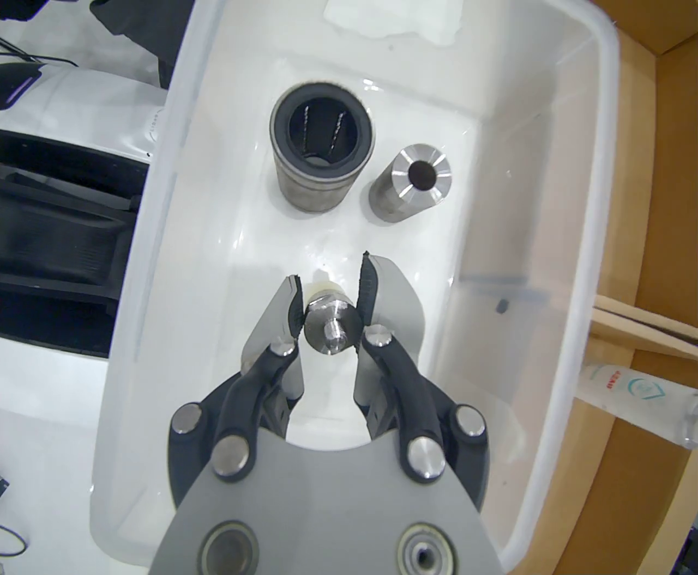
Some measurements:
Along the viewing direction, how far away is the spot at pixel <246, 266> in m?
0.190 metres
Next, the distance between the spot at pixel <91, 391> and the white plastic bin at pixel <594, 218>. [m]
0.630 metres
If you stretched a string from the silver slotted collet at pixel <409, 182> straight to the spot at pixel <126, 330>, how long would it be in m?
0.151 metres
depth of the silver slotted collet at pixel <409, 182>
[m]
0.153 metres
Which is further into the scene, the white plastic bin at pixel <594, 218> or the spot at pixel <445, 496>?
the white plastic bin at pixel <594, 218>
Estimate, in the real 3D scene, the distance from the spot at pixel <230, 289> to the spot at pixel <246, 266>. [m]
0.020 metres
